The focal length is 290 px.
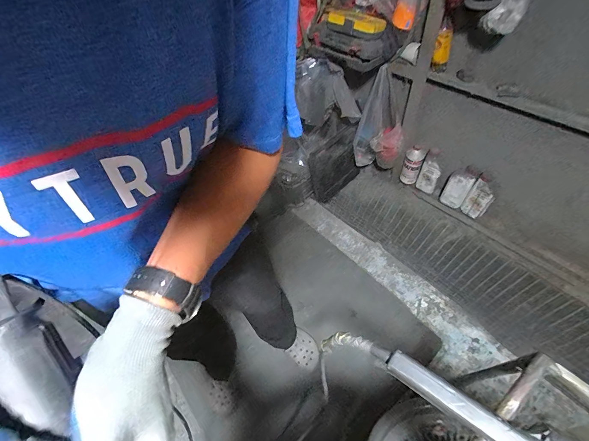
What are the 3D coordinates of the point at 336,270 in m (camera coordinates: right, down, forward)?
(0.186, 0.219, 1.282)

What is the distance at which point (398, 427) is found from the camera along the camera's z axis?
76.4 centimetres

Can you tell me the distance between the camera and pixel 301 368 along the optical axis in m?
1.031

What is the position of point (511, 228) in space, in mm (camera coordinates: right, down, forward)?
(924, 36, 1242)

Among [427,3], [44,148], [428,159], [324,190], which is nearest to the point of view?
[44,148]

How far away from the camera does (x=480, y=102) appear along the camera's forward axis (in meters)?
1.006

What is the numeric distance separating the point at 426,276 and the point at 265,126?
1.164 metres

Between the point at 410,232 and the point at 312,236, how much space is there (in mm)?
448

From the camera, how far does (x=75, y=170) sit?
183 mm

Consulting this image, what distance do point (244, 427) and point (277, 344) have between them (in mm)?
269

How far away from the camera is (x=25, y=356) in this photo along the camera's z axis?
205 mm

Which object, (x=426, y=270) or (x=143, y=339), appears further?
(x=426, y=270)

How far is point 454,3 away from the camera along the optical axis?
33.36 inches

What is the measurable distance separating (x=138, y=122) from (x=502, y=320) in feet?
4.397

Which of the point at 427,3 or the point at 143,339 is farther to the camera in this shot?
the point at 427,3

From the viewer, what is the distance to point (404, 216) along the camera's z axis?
1373 millimetres

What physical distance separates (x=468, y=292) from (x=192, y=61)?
51.39 inches

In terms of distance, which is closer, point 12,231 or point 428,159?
point 12,231

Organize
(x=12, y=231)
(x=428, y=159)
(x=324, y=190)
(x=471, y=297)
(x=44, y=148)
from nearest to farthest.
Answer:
(x=44, y=148) < (x=12, y=231) < (x=471, y=297) < (x=428, y=159) < (x=324, y=190)

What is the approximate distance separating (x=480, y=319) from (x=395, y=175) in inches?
28.45

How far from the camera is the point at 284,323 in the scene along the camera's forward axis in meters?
1.083

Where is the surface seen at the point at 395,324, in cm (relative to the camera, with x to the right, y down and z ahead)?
(38.5, 39.6, 111.2)

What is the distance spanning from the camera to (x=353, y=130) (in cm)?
131.9
